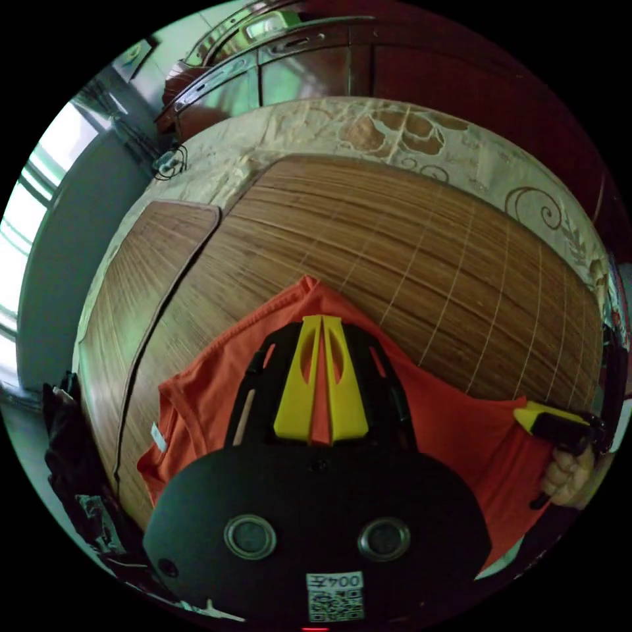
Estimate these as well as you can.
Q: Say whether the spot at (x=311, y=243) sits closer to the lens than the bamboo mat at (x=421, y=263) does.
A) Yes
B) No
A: B
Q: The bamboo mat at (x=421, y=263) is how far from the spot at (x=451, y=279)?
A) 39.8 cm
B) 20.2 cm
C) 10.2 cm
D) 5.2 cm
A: D
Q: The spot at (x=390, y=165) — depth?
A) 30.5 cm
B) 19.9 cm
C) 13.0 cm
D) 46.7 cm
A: A
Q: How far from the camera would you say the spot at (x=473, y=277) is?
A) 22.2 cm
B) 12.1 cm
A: A
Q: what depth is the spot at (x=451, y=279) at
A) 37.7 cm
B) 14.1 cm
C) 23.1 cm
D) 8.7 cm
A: C
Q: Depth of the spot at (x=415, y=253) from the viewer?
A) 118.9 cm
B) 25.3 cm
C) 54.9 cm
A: B
